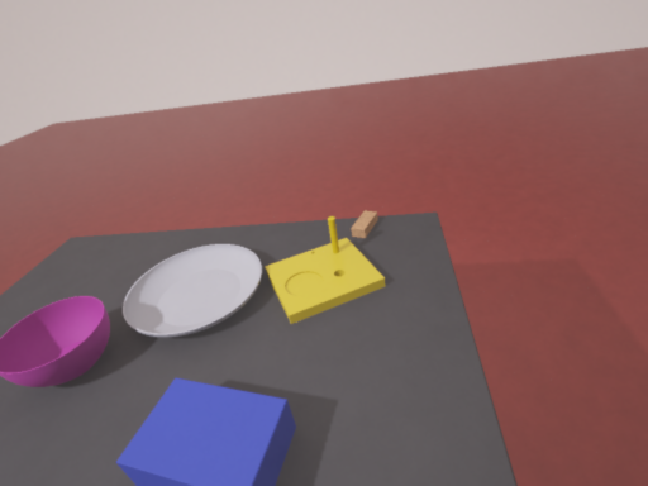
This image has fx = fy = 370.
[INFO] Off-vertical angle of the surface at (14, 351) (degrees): 17
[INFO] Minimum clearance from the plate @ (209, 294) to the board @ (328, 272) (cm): 0.8
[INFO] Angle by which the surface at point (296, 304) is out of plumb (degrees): 89
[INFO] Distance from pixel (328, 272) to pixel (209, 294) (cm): 17.6
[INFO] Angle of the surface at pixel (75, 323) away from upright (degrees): 31
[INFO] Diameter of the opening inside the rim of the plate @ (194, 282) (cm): 18.9
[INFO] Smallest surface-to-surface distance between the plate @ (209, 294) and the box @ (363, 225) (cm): 15.8
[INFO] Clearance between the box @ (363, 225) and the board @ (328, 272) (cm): 2.6
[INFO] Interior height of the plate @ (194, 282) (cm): 2.3
